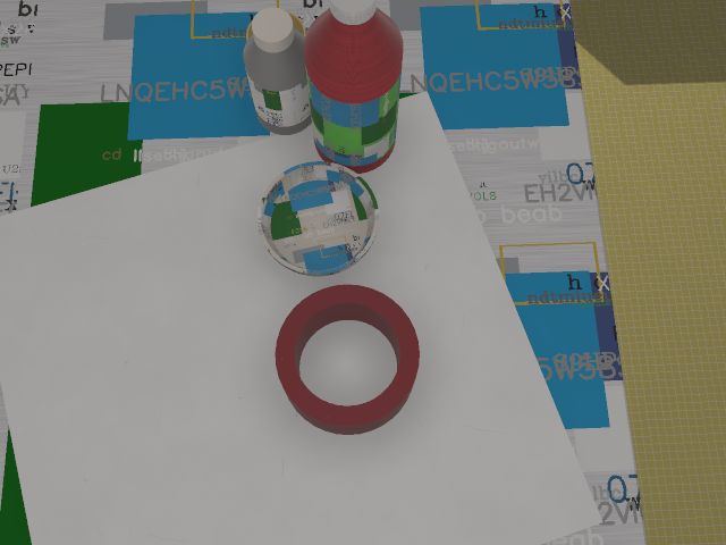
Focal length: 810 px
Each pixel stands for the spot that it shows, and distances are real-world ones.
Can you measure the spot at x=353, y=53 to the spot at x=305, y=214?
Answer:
16 centimeters
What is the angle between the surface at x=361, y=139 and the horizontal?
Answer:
90°
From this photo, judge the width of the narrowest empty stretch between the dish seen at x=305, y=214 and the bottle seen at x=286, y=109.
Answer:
4 centimeters
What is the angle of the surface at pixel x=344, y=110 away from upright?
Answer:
0°
